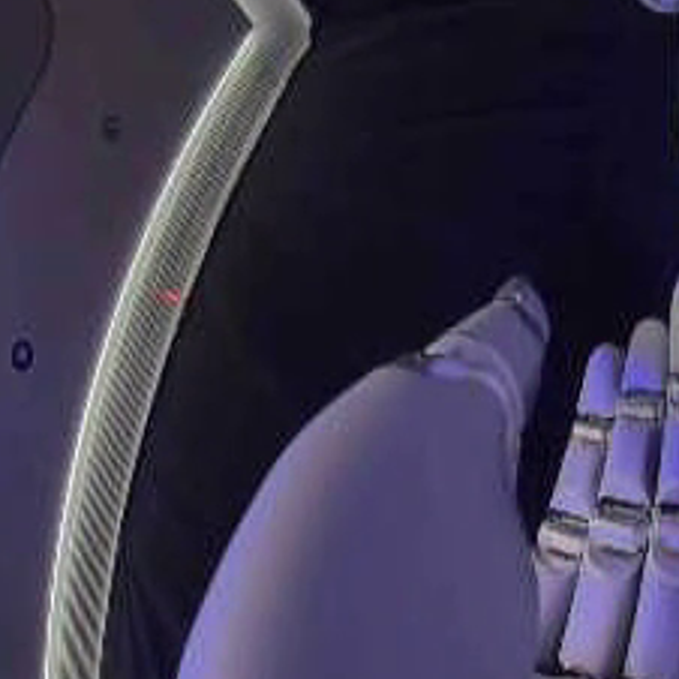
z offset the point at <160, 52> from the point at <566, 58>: 2.1 ft
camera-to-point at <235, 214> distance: 5.0 ft
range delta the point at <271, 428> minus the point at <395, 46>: -1.1 ft
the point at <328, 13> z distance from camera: 5.8 ft
